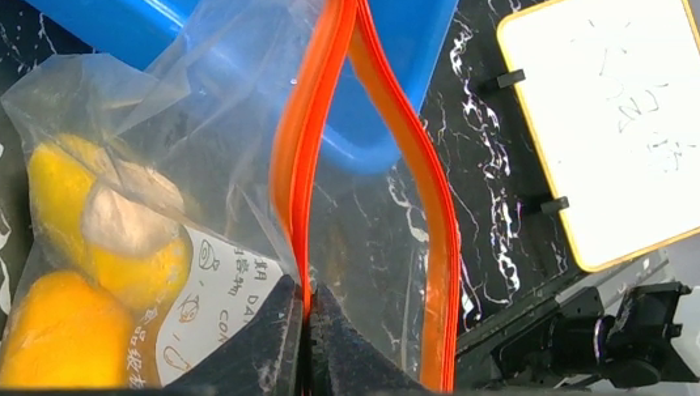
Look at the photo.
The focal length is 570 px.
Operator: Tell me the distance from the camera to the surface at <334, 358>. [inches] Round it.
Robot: 4in
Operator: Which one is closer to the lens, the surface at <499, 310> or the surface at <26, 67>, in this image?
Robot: the surface at <26, 67>
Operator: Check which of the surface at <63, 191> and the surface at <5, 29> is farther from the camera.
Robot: the surface at <5, 29>
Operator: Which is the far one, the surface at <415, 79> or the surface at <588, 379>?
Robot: the surface at <588, 379>
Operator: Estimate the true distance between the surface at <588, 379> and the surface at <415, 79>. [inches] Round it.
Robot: 15in
